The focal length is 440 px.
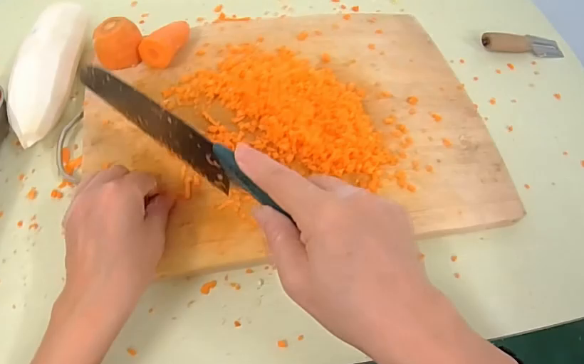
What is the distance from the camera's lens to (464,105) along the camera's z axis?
1.387 ft

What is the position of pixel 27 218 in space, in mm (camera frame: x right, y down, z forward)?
(-226, 23, 330)

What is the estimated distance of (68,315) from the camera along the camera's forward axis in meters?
0.234

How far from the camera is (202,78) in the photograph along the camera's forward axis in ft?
1.322

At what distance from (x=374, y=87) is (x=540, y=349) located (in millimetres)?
1102

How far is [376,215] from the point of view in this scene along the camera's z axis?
20.9 centimetres

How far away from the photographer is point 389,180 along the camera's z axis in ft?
1.182

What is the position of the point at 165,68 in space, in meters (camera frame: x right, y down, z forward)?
(-0.119, -0.116, 0.413)

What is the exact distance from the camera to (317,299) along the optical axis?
20.3 cm

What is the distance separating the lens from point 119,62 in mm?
400

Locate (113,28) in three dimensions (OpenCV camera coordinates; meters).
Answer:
(-0.160, -0.156, 0.381)

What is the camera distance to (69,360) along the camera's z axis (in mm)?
221

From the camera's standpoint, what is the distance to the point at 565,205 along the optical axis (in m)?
0.399

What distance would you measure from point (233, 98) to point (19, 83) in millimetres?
203
